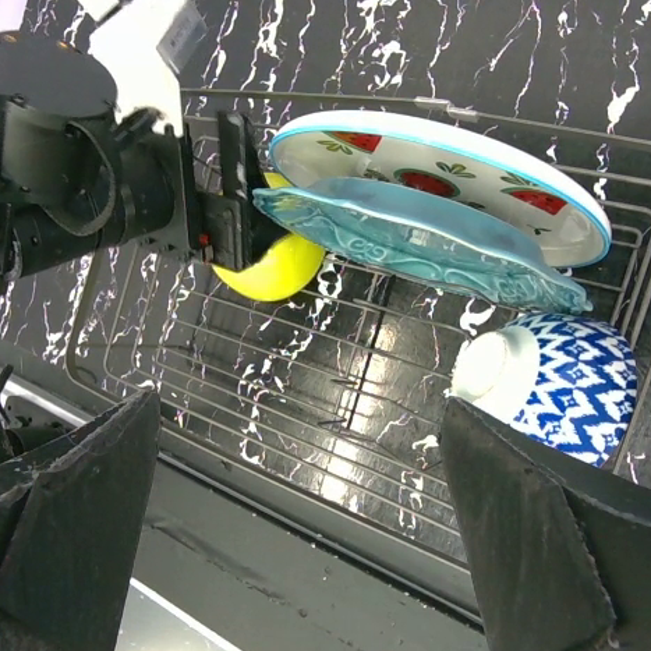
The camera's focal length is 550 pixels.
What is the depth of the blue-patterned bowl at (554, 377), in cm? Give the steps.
True size: about 8.9 cm
Edges: (475, 339), (632, 409)
Size in pixels = sqrt((632 - 475)^2 + (409 - 339)^2) = 172 px
Distance from the camera = focal length * true size / size in pixels = 550 * 8.9 / 172 = 28.5 cm
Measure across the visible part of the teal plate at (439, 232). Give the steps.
True size: about 15.9 cm
Edges: (268, 189), (579, 285)
Size in pixels = sqrt((579 - 268)^2 + (285 - 189)^2) = 325 px
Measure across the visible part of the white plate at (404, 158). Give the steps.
True size: about 16.9 cm
Edges: (283, 127), (609, 229)
Size in pixels = sqrt((609 - 283)^2 + (229 - 127)^2) = 342 px
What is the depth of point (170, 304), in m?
0.556
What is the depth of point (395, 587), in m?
0.435
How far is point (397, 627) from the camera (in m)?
0.428
